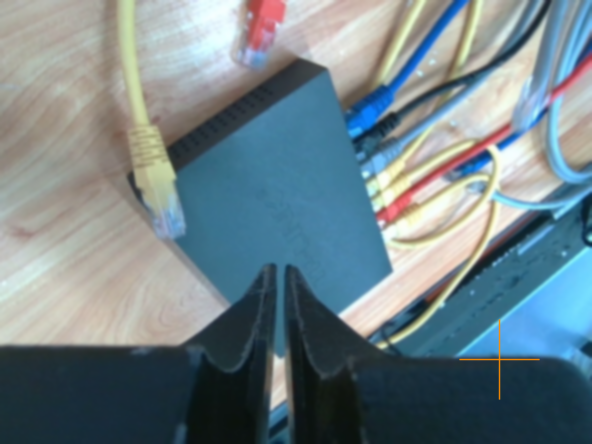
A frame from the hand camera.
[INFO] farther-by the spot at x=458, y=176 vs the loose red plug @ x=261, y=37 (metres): 0.128
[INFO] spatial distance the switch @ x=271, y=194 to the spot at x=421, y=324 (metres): 0.273
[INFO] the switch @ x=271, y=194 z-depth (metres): 0.195
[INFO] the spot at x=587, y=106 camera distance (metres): 0.357
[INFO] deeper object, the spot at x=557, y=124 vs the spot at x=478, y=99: spot at x=557, y=124
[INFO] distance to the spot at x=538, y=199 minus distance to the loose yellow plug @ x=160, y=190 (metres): 0.248
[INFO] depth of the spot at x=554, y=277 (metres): 0.522
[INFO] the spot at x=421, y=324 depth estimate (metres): 0.401
